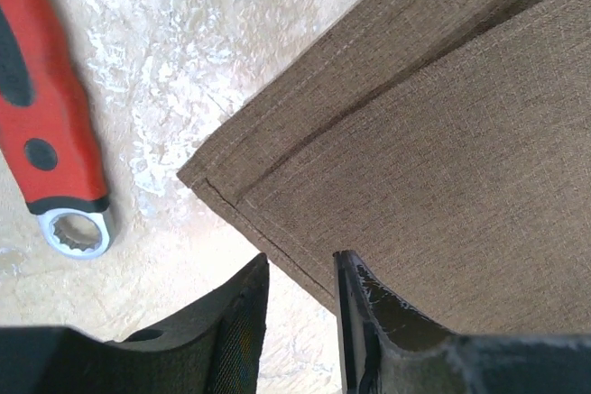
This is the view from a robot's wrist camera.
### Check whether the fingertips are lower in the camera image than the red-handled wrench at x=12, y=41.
Yes.

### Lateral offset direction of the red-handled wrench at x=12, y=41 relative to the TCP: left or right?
Hmm, left.

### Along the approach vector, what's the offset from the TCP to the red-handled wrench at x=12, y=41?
5.3 centimeters along the approach axis.

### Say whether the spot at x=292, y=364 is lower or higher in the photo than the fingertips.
In the photo, the spot at x=292, y=364 appears lower than the fingertips.

